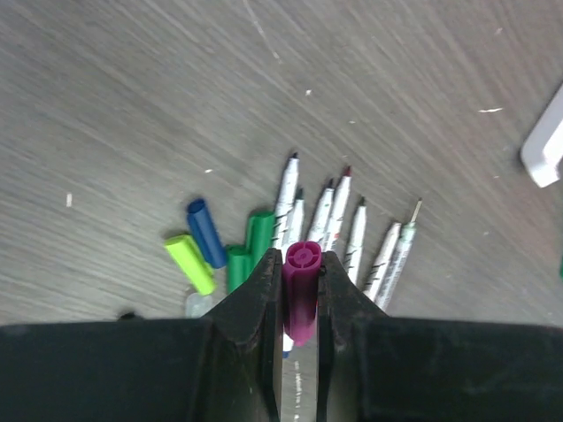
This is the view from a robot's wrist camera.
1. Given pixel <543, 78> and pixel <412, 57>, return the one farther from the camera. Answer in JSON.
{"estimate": "pixel <543, 78>"}
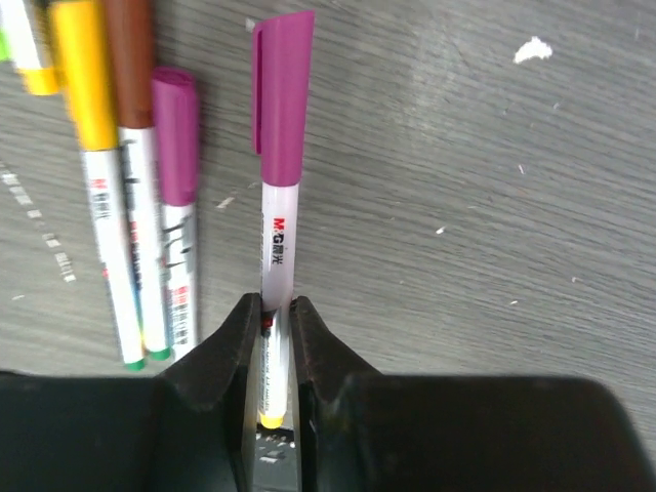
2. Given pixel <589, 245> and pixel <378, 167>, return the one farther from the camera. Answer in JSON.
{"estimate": "pixel <589, 245>"}
